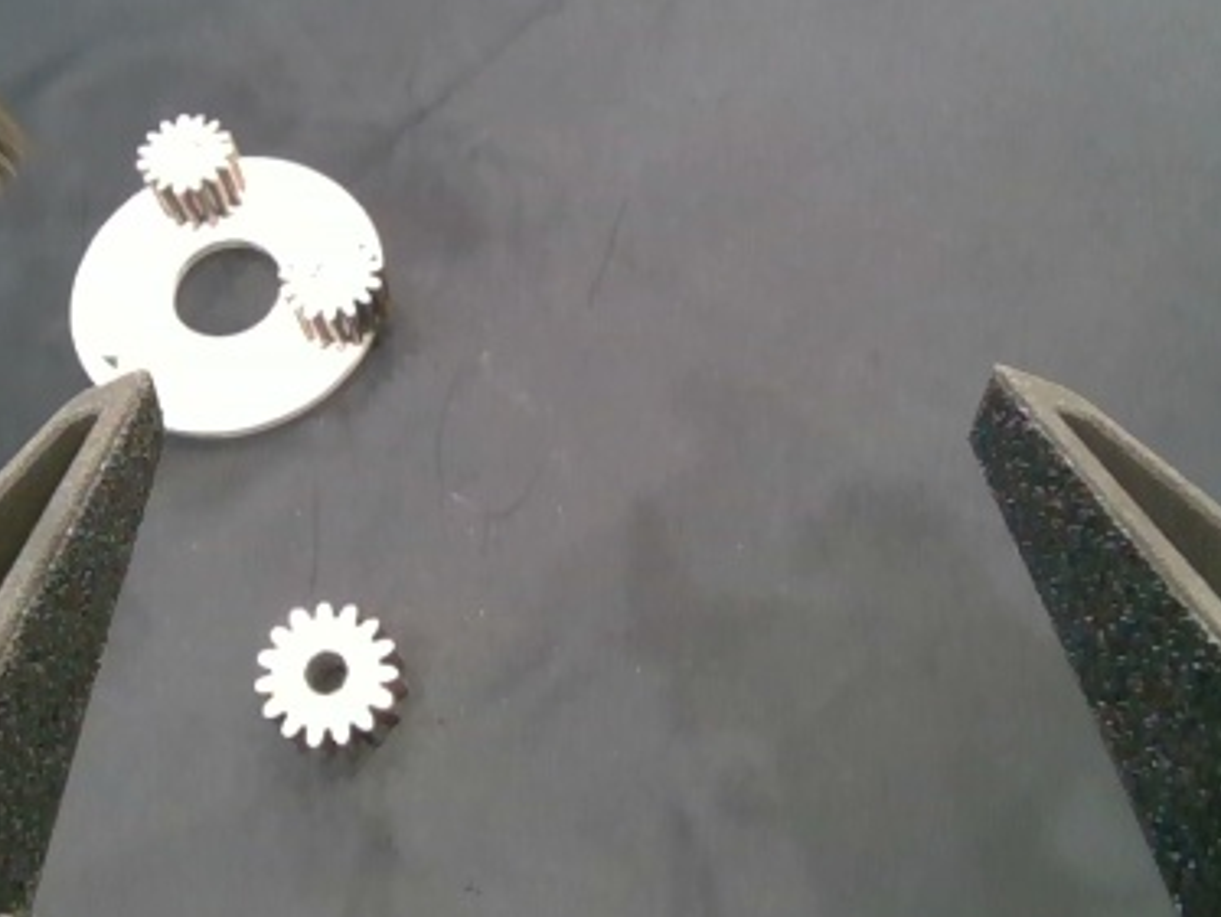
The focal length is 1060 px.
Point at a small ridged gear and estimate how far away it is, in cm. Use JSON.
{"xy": [190, 174], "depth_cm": 44.8}
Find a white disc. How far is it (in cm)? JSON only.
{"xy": [243, 380], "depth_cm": 44.6}
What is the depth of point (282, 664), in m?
0.39
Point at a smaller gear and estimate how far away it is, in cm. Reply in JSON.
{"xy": [331, 680], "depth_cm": 40.1}
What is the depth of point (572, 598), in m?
0.41
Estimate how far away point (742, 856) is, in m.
0.37
